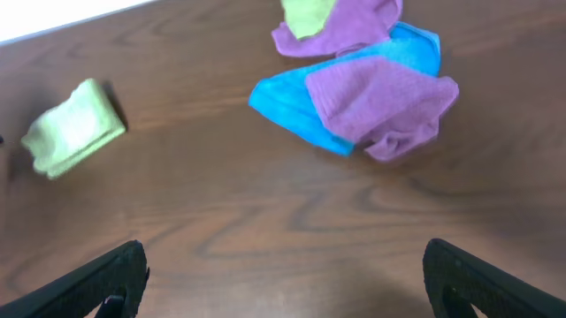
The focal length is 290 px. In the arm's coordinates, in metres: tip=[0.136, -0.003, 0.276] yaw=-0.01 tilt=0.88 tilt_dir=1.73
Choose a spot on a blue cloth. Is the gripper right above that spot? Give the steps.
Blue cloth: pixel (279, 98)
Going straight down, the gripper lands at: (327, 284)
Gap right in the picture ≈ -0.059 m
Gap up in the picture ≈ 0.276 m
Picture right, in the arm's axes = (cos(yaw), sin(yaw)) = (cos(-0.01), sin(-0.01)) = (1.000, -0.010)
Picture up, in the arm's axes = (-sin(yaw), cos(yaw)) = (0.010, 1.000)
Move = gap right · picture right + gap up · picture up = -0.059 · (1.000, -0.010) + 0.276 · (0.010, 1.000) = (-0.056, 0.277) m
Goal = tip + move = (0.136, -0.003) + (-0.056, 0.277) = (0.080, 0.274) m
Length of the move = √((-0.056)² + 0.277²) = 0.283 m
Lined up (within 0.02 m)? 0.283 ≥ 0.02, so no
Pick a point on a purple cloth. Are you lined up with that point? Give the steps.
Purple cloth: pixel (382, 102)
Going straight down, the gripper lands at: (327, 284)
Gap right in the picture ≈ 0.082 m
Gap up in the picture ≈ 0.198 m
Picture right, in the arm's axes = (cos(yaw), sin(yaw)) = (cos(-0.01), sin(-0.01)) = (1.000, -0.010)
Picture up, in the arm's axes = (-sin(yaw), cos(yaw)) = (0.010, 1.000)
Move = gap right · picture right + gap up · picture up = 0.082 · (1.000, -0.010) + 0.198 · (0.010, 1.000) = (0.084, 0.197) m
Goal = tip + move = (0.136, -0.003) + (0.084, 0.197) = (0.220, 0.194) m
Length of the move = √(0.084² + 0.197²) = 0.214 m
Lined up (within 0.02 m)? 0.214 ≥ 0.02, so no
